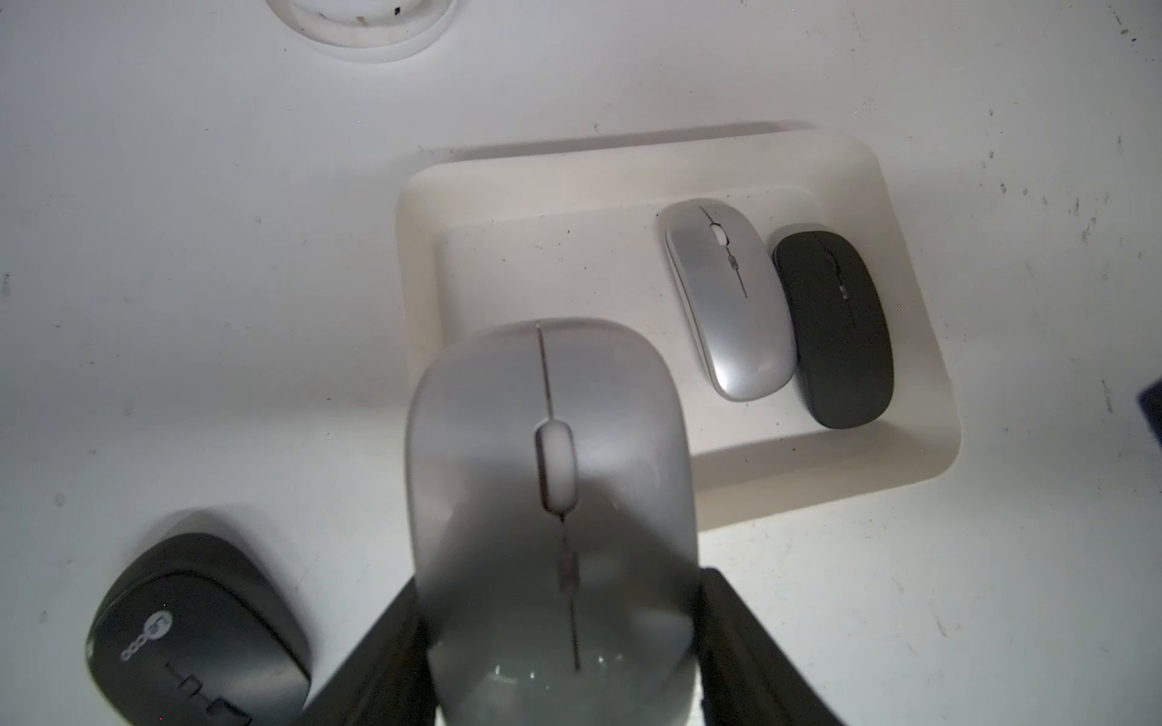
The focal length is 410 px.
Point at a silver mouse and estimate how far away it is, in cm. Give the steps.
Position in the image: (551, 490)
Edges: (411, 534), (694, 517)
Size in the image = √((694 − 411)² + (534 − 517)²) = 284 px
Real size ≈ 5.0 cm
Distance from the camera = focal length × real size ÷ size in the image = 410 × 5.0 ÷ 284 = 7.2 cm
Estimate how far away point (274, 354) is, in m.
0.220
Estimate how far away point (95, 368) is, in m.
0.209
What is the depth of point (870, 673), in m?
0.224
